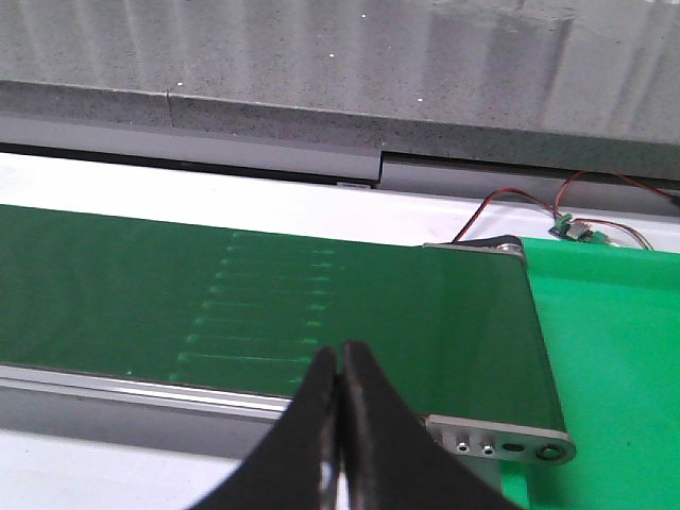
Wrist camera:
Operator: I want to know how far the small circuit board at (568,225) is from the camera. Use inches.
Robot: approx. 20.7 inches
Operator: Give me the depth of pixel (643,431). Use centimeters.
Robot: approx. 35.6 centimeters
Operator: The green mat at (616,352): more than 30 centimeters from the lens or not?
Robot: yep
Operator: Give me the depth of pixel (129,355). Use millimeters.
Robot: approx. 312 millimeters
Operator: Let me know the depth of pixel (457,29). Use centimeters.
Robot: approx. 76.4 centimeters
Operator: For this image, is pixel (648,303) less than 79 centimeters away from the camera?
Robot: yep
